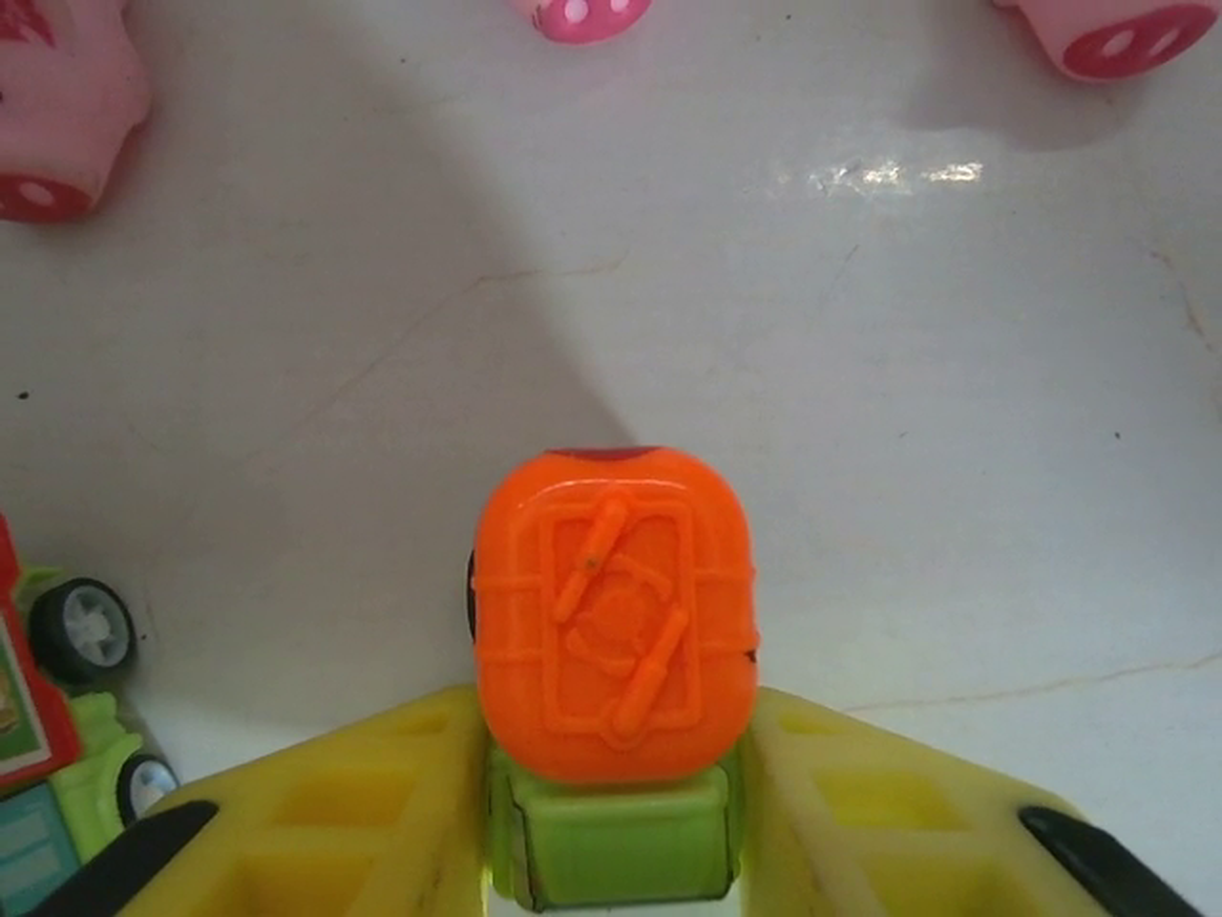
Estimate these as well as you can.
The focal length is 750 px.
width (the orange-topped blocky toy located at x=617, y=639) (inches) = 1
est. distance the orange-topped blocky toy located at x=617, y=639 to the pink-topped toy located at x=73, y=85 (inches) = 4
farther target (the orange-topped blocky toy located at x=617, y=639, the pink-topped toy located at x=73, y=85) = pink-topped toy
